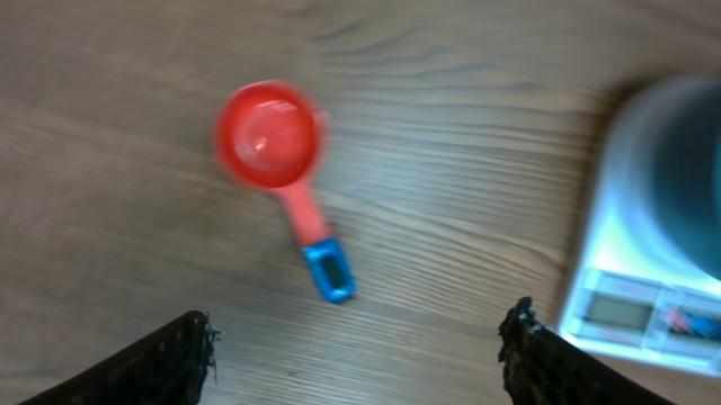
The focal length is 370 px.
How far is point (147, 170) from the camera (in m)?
0.242
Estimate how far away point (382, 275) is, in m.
0.270
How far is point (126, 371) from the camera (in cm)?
6.4
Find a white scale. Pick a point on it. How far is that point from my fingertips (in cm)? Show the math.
Where the fingertips would meet: pixel (358, 332), depth ≈ 9.5 cm
White scale: pixel (642, 290), depth ≈ 27.8 cm
Ahead = object depth - fingertip depth = 27.8 - 9.5 = 18.3 cm
Right of the fingertips ≈ 21.7 cm
Down from the fingertips ≈ 3.4 cm
Total distance = sqrt(ahead^2 + right^2 + down^2) = sqrt(18.3^2 + 21.7^2 + 3.4^2) = 28.6 cm
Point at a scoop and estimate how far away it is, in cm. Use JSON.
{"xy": [272, 122], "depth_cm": 24.0}
